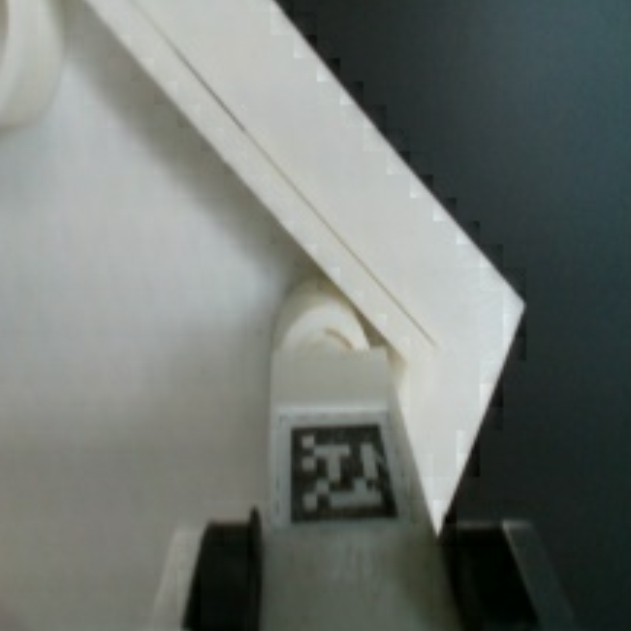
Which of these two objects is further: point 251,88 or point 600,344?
point 600,344

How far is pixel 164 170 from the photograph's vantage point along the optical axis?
0.493ft

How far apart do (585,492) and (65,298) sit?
0.642 feet

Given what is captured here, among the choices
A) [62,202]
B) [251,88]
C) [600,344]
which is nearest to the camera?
[251,88]

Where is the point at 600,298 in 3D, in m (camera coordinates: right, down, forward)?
(0.106, -0.004, 0.171)

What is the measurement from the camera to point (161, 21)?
122 millimetres

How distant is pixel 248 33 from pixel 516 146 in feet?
0.318

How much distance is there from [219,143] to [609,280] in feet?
0.472

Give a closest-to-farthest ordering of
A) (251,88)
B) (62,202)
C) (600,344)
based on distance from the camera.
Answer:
(251,88)
(62,202)
(600,344)

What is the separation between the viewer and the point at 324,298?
0.455 feet

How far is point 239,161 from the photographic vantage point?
0.416ft

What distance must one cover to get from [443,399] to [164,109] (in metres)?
0.102

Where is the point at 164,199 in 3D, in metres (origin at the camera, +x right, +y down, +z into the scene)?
(-0.050, -0.021, 0.152)

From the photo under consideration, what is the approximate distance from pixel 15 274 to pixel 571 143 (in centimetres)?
19.1

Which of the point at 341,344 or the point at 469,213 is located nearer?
the point at 341,344

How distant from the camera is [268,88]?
125 millimetres

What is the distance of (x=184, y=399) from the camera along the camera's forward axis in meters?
0.160

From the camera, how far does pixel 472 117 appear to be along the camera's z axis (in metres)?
0.159

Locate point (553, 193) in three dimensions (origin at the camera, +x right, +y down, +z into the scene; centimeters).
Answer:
(8.6, -2.5, 16.4)

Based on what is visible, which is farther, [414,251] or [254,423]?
[254,423]

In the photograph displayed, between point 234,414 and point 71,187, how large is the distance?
0.067m

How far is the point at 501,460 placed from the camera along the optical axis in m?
0.176

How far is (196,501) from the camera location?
6.51 inches
